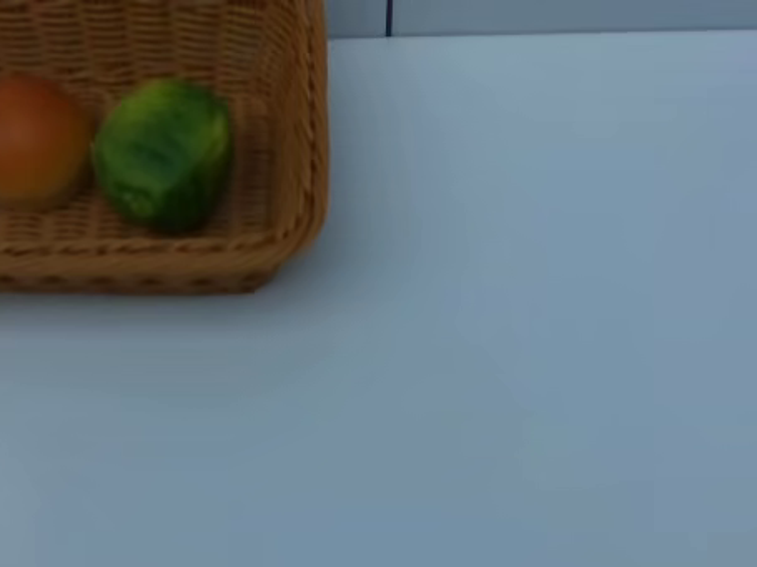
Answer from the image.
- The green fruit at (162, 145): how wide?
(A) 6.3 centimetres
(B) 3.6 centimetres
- (A) 6.3 centimetres
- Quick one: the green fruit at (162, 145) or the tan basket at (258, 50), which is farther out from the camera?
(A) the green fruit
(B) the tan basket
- (B) the tan basket
